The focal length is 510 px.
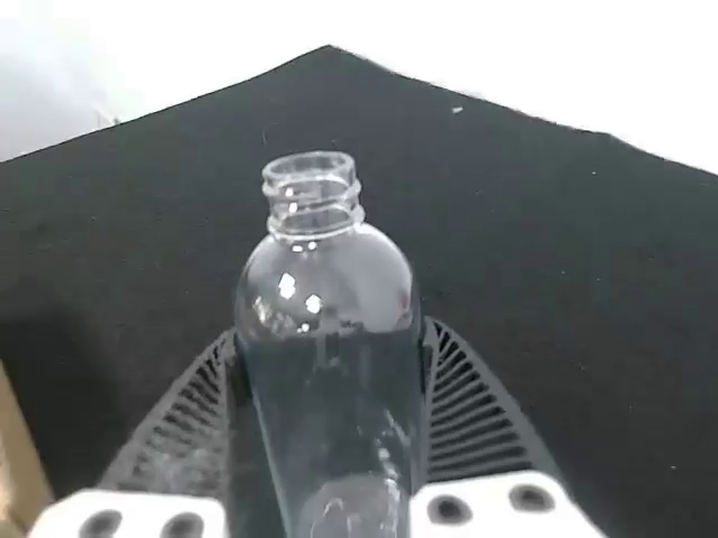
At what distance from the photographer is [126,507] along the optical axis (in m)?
0.076

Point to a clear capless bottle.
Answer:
[327,337]

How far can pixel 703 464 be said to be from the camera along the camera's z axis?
181 millimetres

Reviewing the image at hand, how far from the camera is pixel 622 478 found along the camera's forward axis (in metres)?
0.182

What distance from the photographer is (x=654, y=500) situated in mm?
175

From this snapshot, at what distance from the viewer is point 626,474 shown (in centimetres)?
18.2

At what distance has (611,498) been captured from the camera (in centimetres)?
17.8
